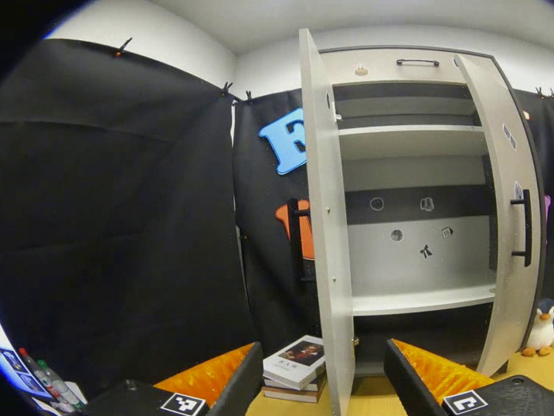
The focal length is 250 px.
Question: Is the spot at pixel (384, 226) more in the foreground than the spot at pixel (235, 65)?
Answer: Yes.

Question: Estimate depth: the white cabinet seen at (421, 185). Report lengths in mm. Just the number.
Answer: 657

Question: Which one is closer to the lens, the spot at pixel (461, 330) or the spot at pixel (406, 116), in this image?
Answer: spot at pixel (461, 330)

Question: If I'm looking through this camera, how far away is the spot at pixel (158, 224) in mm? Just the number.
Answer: 755

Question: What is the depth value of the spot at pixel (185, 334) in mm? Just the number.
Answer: 725

